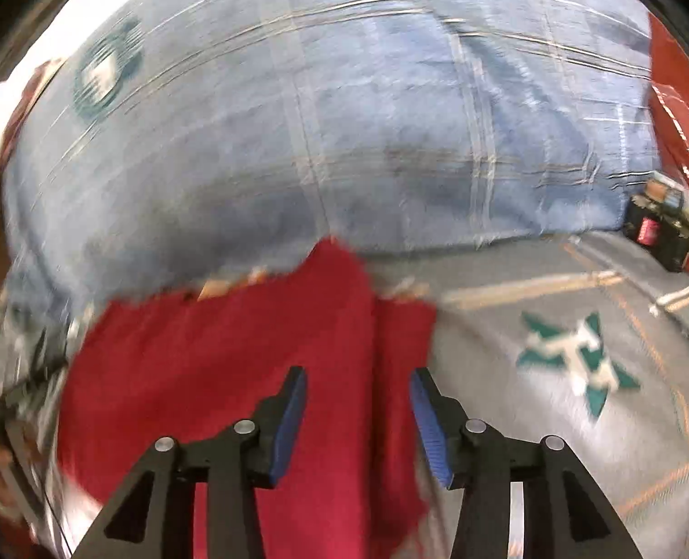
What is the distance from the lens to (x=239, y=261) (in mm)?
322

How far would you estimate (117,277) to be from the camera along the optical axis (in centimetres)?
31.9

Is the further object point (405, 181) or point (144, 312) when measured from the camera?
point (144, 312)

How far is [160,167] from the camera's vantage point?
0.252 m

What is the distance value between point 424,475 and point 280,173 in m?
0.273

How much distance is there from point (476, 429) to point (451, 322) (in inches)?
5.03

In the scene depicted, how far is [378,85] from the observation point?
0.694 ft

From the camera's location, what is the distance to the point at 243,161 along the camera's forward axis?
25.2 centimetres

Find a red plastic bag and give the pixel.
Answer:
(677, 102)

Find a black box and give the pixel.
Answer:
(663, 236)

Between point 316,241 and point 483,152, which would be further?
point 316,241

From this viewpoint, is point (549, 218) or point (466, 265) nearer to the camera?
point (466, 265)

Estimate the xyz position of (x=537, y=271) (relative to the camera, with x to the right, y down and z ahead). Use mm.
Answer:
(172, -10, 208)

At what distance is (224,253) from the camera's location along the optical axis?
0.314 metres

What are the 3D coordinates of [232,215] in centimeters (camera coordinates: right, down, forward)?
(-12.1, -7.0, 28.2)

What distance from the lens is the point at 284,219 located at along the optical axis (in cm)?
28.6

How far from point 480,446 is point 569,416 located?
122mm

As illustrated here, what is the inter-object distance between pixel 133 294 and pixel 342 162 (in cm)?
35.7

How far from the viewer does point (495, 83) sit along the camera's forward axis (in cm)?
18.7
